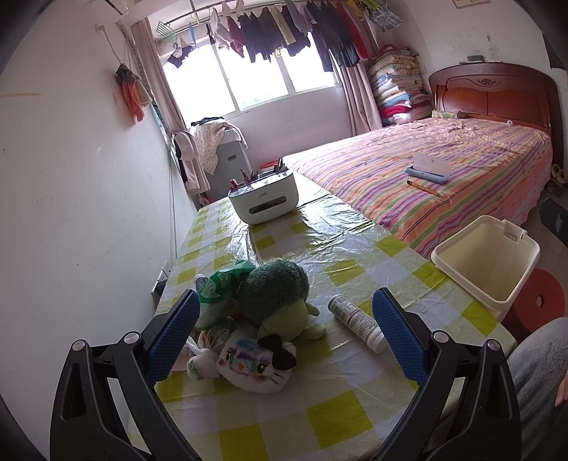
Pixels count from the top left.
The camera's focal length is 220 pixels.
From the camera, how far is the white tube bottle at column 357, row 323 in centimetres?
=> About 23.9 centimeters
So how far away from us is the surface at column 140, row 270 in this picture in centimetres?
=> About 71.3 centimeters
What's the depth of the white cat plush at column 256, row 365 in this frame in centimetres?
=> About 21.1 centimeters
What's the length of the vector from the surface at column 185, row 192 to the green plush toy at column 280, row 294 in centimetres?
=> About 164.2 centimeters
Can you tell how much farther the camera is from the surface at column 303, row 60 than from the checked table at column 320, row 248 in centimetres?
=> About 185.5 centimeters
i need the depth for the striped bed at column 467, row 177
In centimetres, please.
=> About 47.7 centimeters
